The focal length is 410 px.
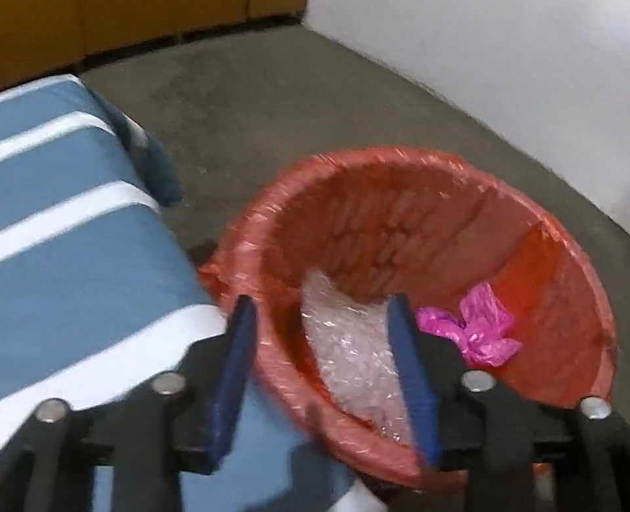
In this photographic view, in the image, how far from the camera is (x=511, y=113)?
1.292 metres

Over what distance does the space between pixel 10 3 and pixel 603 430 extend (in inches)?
67.75

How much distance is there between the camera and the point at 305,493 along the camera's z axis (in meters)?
0.163

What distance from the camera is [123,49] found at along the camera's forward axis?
146.8 cm

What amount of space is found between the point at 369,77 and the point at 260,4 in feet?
2.229

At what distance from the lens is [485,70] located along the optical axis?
1284mm

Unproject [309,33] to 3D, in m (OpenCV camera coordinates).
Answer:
(-0.035, -1.108, 1.819)

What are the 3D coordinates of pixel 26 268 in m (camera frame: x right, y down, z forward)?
(-0.189, 0.014, 0.217)

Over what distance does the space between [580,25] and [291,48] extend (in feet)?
4.053

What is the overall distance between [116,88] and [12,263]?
135.4 cm

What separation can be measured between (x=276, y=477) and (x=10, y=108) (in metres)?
0.442

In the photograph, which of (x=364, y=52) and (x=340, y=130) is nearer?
(x=340, y=130)

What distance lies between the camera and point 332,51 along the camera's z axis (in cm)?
169.8

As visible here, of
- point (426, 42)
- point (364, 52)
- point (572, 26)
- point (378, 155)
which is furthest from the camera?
point (364, 52)

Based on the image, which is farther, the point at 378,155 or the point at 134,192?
the point at 378,155

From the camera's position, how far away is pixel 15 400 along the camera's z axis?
0.163 meters

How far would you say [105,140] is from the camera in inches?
12.50

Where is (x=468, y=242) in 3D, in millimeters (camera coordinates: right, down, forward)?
(149, -11, 376)

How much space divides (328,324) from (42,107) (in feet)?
1.191

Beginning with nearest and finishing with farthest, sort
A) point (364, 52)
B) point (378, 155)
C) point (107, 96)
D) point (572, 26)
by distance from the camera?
point (378, 155) < point (572, 26) < point (107, 96) < point (364, 52)

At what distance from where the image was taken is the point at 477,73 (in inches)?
51.89

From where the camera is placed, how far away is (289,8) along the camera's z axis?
177.1 centimetres

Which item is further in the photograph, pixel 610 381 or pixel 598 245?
pixel 598 245
